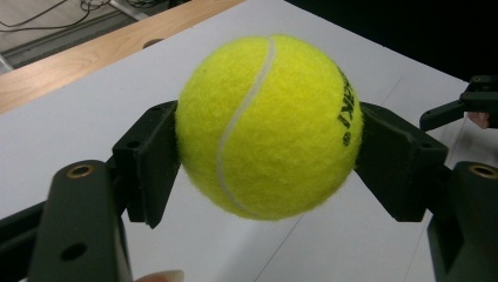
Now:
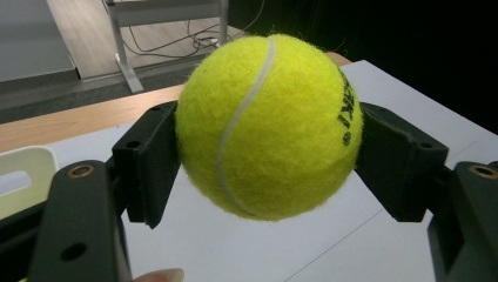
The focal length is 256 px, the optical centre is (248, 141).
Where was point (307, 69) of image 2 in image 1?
moved
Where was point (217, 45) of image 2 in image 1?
[114, 3]
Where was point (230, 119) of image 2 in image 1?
moved
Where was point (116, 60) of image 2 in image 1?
out of view
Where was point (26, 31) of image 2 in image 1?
out of view
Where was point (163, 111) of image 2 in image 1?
on the gripper
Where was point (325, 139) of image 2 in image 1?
moved
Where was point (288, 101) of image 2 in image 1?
moved
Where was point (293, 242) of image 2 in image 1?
out of view
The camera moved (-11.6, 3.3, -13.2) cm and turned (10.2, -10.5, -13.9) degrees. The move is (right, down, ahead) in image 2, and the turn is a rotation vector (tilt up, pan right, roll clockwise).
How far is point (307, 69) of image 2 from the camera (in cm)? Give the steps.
Match in image 1: it moved, so can't triangulate
Depth ≈ 8.1 cm
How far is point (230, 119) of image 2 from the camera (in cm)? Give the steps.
Match in image 1: it moved, so can't triangulate
Depth ≈ 7.9 cm
